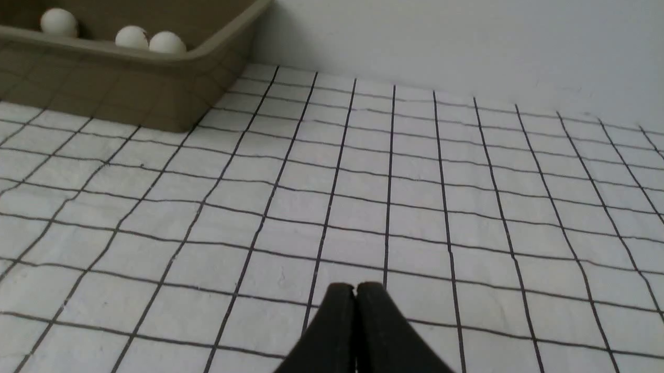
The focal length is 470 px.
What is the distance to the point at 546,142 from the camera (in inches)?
19.93

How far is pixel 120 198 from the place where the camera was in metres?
0.378

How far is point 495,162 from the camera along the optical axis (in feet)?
1.528

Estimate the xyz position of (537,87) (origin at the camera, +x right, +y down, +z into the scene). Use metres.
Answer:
(0.244, -0.118, 0.565)

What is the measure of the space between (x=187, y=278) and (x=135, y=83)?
19.8cm

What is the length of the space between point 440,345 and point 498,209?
0.160m

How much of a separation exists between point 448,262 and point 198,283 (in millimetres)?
177

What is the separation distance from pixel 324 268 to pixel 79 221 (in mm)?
184

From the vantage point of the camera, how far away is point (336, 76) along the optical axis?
60.3cm

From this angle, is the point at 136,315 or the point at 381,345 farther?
the point at 136,315

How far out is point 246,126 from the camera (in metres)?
0.485

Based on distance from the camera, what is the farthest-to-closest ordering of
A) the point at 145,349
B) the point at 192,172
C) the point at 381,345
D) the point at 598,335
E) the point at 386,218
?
the point at 192,172
the point at 386,218
the point at 598,335
the point at 145,349
the point at 381,345

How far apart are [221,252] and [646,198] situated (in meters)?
0.385

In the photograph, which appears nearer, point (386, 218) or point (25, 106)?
point (386, 218)

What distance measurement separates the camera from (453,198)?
41.3 cm

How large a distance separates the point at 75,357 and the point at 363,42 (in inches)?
17.62

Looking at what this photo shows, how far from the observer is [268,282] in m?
0.320

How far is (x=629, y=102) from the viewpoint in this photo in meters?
0.554

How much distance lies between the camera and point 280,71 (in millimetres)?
598

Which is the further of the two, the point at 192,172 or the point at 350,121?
the point at 350,121

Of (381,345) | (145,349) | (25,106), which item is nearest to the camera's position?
(381,345)

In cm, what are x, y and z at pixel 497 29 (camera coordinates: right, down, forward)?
(18.6, -17.7, 53.7)

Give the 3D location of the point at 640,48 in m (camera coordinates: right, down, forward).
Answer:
(0.337, -0.151, 0.518)
